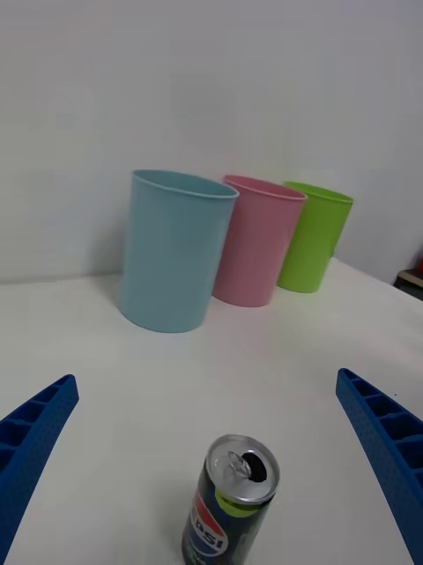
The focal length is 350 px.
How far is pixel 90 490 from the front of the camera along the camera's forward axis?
0.300 meters

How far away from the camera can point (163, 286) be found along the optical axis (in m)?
0.513

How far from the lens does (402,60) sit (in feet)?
2.848

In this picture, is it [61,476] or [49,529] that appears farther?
[61,476]

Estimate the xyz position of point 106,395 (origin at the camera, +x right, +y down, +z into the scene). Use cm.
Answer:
(-12.2, 13.0, 40.6)

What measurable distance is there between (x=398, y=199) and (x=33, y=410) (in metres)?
1.311

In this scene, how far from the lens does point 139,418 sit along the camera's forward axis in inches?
15.07

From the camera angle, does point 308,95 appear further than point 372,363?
Yes

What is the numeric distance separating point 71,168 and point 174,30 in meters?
0.275

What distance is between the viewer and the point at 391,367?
22.99 inches

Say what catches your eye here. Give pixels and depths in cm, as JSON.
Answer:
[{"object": "can", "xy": [231, 504], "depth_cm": 22.0}]

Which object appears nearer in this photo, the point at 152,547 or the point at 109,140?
the point at 152,547

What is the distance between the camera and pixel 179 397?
1.394 feet

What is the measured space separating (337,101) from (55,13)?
2.043 feet

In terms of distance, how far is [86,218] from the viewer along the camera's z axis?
24.10 inches

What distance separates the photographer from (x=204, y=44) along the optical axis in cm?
58.3

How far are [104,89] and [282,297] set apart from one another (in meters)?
0.514

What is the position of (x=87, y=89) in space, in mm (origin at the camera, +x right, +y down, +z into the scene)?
(-186, -295, 521)
